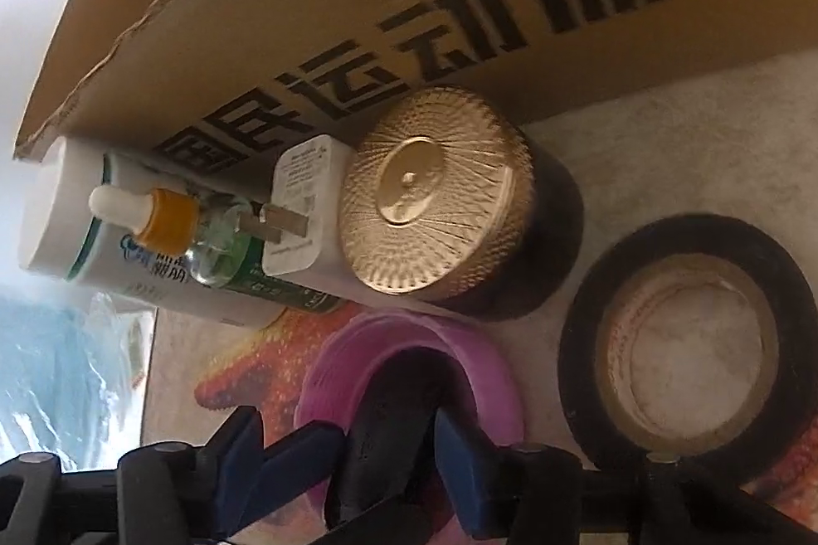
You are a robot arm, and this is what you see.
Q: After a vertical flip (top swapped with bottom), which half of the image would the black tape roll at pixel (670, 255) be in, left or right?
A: right
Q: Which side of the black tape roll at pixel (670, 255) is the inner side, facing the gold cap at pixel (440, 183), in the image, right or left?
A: left
